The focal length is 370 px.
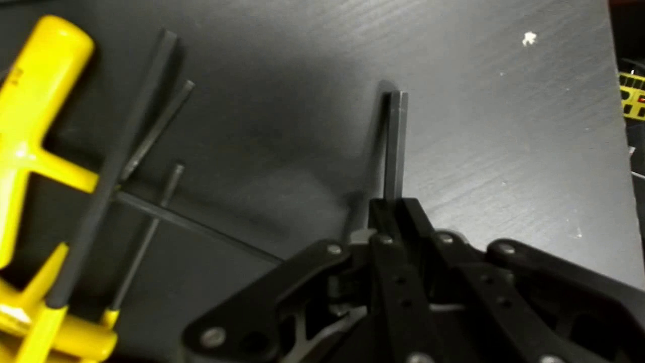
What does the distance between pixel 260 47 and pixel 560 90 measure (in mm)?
154

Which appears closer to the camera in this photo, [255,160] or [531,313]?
[531,313]

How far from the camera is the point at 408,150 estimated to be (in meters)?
0.187

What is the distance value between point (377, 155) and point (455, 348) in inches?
4.48

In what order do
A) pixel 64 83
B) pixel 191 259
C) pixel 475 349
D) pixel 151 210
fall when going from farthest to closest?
pixel 191 259 → pixel 151 210 → pixel 64 83 → pixel 475 349

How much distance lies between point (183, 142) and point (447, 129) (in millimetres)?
128

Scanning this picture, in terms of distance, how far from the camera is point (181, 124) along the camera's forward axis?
16.2cm

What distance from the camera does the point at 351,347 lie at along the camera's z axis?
84mm

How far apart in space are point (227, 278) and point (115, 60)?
113 millimetres

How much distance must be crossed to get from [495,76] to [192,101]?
14.4cm

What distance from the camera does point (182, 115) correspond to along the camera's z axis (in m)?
0.160

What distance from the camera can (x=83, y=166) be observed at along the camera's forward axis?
15.9cm

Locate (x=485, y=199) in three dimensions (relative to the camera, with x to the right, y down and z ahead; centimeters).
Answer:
(8.9, 0.9, 20.7)

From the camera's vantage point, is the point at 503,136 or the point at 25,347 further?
the point at 503,136

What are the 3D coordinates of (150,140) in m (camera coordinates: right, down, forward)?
(-0.075, -0.018, 0.159)

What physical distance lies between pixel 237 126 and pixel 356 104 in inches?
2.19

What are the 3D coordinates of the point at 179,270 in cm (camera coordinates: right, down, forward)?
(-7.3, 4.4, 18.6)

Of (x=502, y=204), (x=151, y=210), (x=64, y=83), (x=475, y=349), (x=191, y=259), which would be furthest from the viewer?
(x=502, y=204)

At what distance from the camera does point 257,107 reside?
0.165 metres

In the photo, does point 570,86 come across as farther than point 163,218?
Yes

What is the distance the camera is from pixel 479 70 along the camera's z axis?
0.180m

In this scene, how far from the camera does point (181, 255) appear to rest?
0.600 ft

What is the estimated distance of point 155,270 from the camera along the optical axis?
0.601ft
